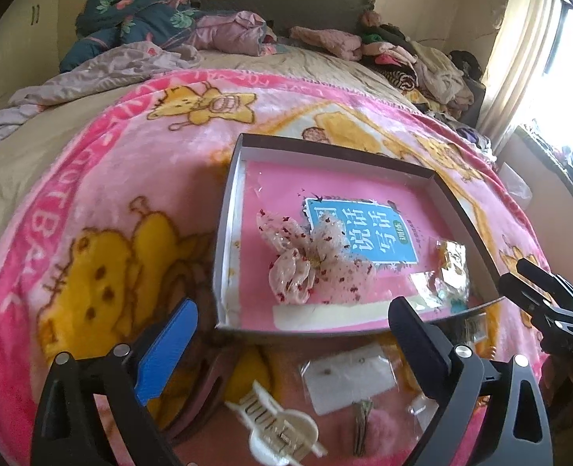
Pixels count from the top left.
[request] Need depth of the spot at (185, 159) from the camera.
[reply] 27.2 cm
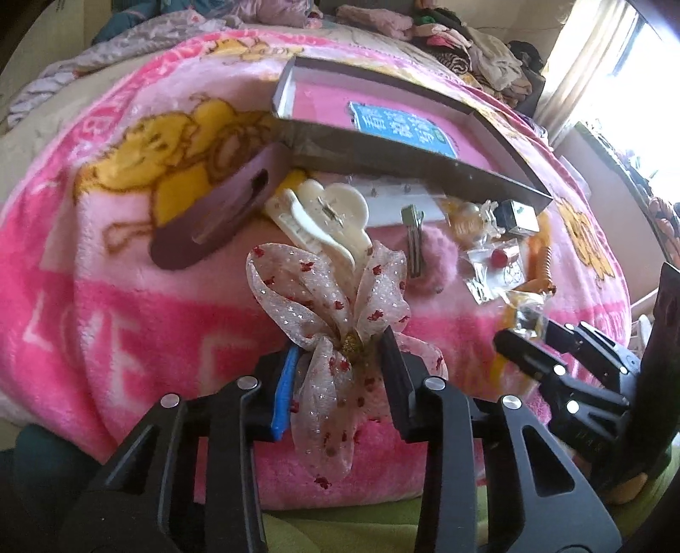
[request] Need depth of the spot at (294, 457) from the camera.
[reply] 10.4 cm
